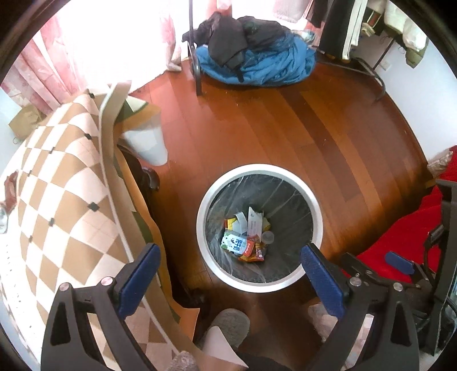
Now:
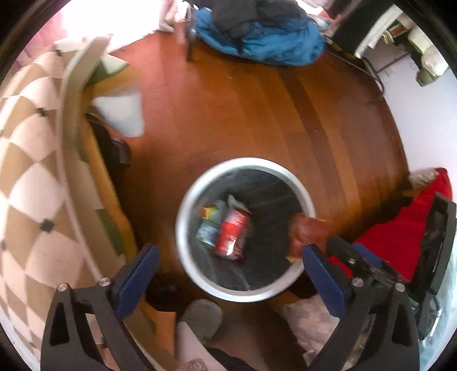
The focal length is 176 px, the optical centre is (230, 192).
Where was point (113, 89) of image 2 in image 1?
[138, 124]
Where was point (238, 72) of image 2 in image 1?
[244, 98]
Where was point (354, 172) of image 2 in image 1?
[369, 172]
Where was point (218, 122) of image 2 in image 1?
[232, 145]
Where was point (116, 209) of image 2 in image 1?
[146, 215]
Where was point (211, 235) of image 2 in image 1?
[233, 242]
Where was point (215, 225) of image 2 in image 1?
[237, 233]
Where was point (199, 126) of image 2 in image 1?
[216, 151]
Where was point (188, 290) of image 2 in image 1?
[216, 301]
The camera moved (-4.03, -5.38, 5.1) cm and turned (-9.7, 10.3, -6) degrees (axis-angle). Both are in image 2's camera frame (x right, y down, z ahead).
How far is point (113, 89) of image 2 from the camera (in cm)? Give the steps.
Match in image 1: (138, 124)
Lens distortion: too large to triangulate
Depth by eye ≈ 24.3 cm
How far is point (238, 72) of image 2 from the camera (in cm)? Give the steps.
Match in image 1: (244, 98)
Lens distortion: too large to triangulate
Depth by eye ≈ 60.0 cm
